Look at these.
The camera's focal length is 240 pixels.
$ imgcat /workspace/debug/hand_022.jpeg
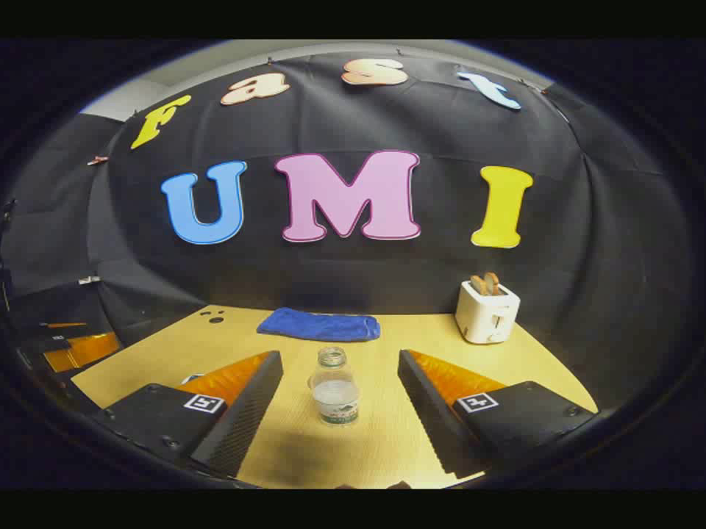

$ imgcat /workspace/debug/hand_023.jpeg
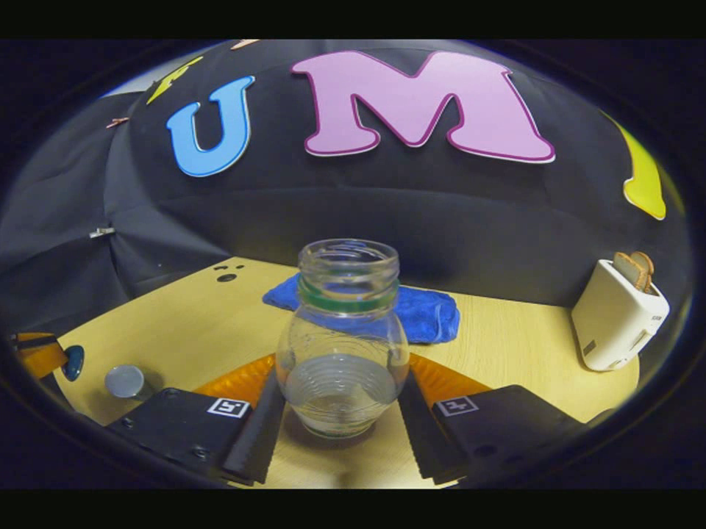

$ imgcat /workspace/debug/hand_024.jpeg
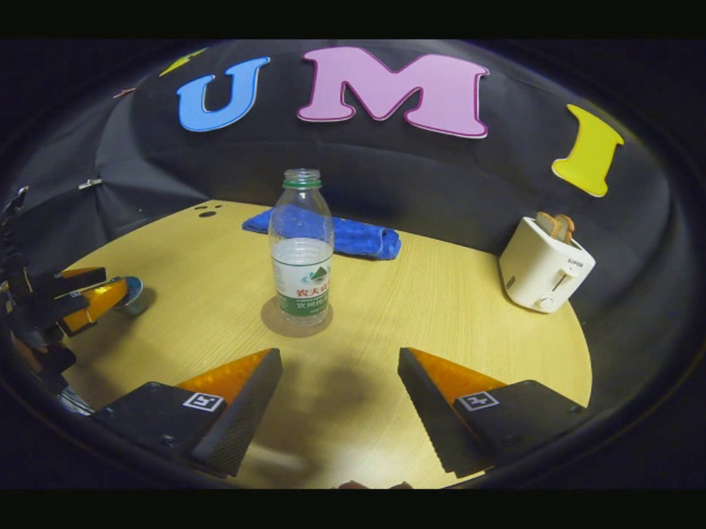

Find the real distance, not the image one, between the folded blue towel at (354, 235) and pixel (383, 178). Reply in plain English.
A straight line from the folded blue towel at (354, 235) to pixel (383, 178) would be 6.6 inches long.
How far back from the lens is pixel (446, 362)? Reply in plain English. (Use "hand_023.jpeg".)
Along the camera's viewing axis, pixel (446, 362) is 10.3 inches out.
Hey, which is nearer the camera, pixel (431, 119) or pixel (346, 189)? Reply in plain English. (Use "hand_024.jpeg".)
Checking pixel (431, 119) against pixel (346, 189), the one with less depth is pixel (431, 119).
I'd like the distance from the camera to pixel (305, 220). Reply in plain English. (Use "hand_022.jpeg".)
The estimated depth of pixel (305, 220) from the camera is 25.5 inches.
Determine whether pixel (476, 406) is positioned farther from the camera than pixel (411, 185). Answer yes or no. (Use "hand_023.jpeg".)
no
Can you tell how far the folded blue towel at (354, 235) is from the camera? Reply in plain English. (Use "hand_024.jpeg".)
The image puts the folded blue towel at (354, 235) at a depth of 18.3 inches.
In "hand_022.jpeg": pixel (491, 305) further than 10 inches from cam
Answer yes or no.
yes
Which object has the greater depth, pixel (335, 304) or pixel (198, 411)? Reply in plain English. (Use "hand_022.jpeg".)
As for pixel (335, 304) and pixel (198, 411), the farther away is pixel (335, 304).
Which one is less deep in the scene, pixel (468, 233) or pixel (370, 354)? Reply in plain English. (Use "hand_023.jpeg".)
Measured from the camera, the closer of pixel (468, 233) and pixel (370, 354) is pixel (370, 354).
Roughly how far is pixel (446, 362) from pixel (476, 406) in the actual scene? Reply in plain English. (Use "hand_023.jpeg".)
As the crow flies, pixel (446, 362) to pixel (476, 406) is 8.5 inches.
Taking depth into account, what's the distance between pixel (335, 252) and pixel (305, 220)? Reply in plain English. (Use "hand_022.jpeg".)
The estimated distance from pixel (305, 220) to pixel (335, 252) is 5.2 inches.
